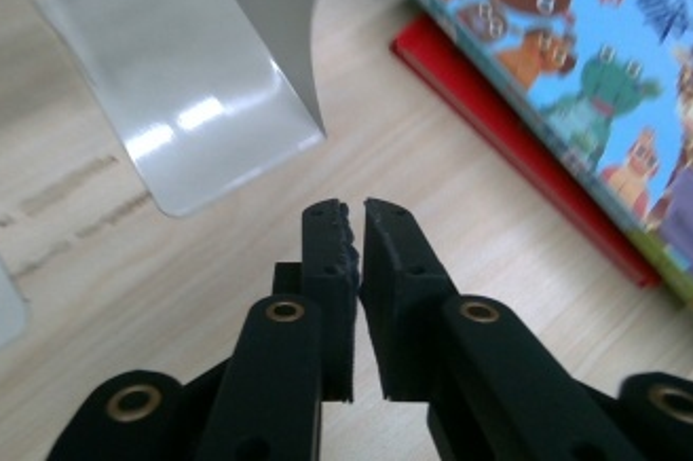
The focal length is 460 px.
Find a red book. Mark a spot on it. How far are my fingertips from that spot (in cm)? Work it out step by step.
Where the fingertips would meet: pixel (351, 237), depth ≈ 11.4 cm
Red book: pixel (510, 134), depth ≈ 22.9 cm
Ahead = object depth - fingertip depth = 22.9 - 11.4 = 11.5 cm
Right of the fingertips ≈ 8.9 cm
Down from the fingertips ≈ -4.4 cm
Total distance = sqrt(ahead^2 + right^2 + down^2) = sqrt(11.5^2 + 8.9^2 + (-4.4)^2) = 15.2 cm
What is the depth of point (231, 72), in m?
0.23
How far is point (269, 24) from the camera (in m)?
0.22
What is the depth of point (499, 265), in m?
0.22
